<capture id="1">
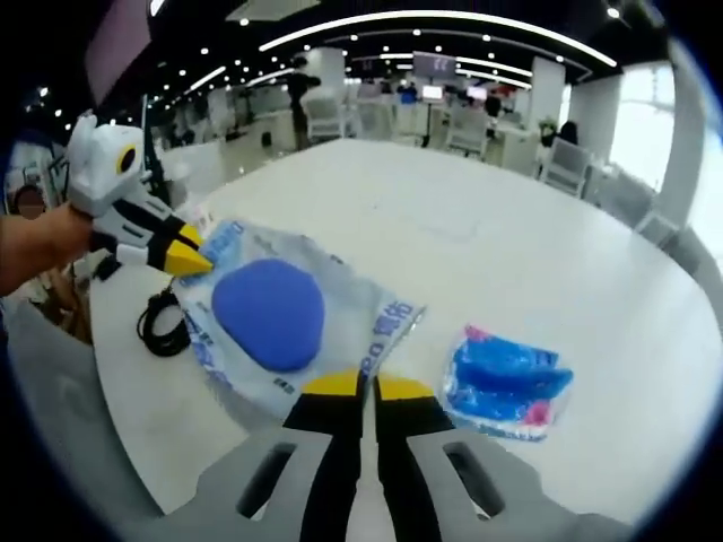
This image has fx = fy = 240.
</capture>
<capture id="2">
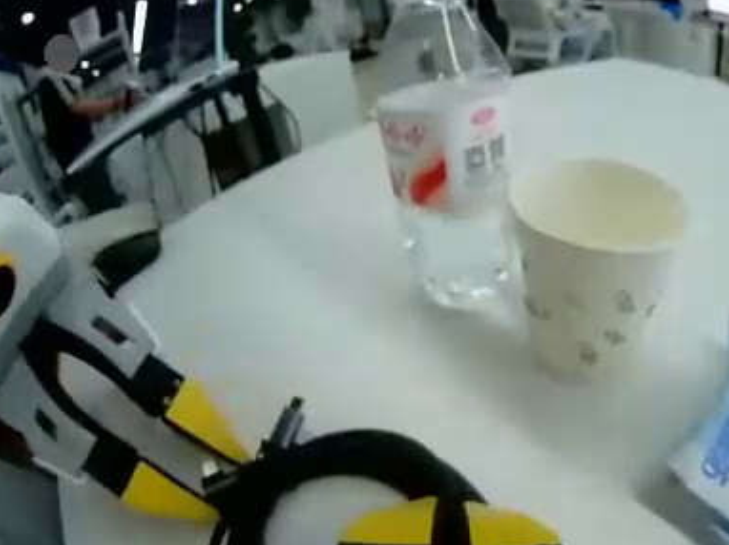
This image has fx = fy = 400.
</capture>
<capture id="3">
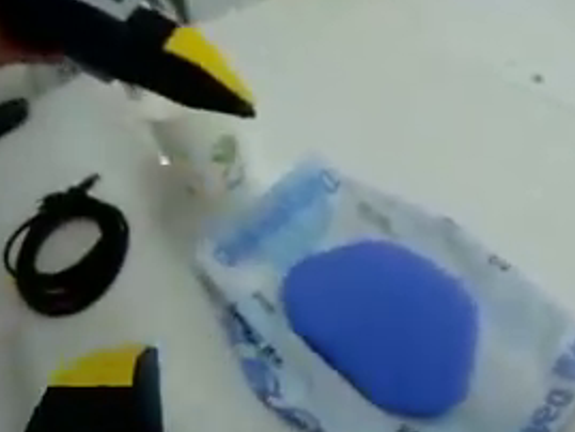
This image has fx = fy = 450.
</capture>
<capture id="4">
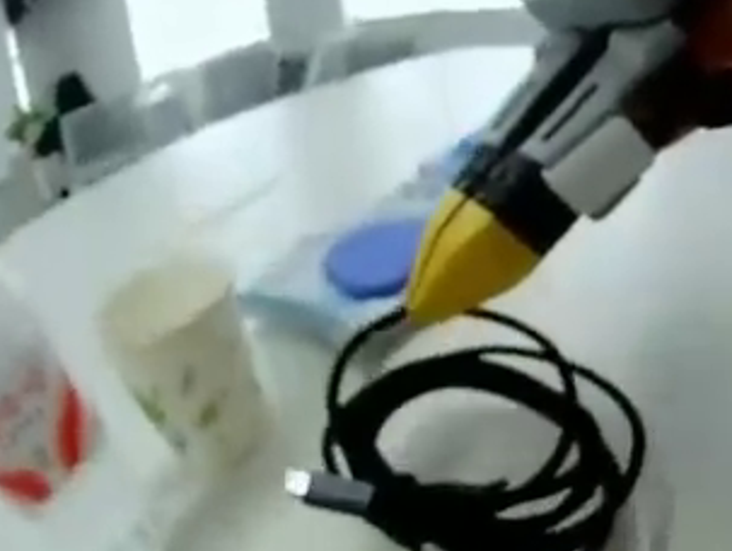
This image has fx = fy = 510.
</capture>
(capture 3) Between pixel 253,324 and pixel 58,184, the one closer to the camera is pixel 253,324.
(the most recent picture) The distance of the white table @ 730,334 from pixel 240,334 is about 10.1 inches.
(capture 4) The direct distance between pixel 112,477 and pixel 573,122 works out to 7.9 inches.
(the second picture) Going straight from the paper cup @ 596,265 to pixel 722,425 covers 3.2 inches.
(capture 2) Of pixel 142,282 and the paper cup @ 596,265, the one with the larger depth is pixel 142,282.
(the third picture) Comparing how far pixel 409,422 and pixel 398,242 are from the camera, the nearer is pixel 409,422.
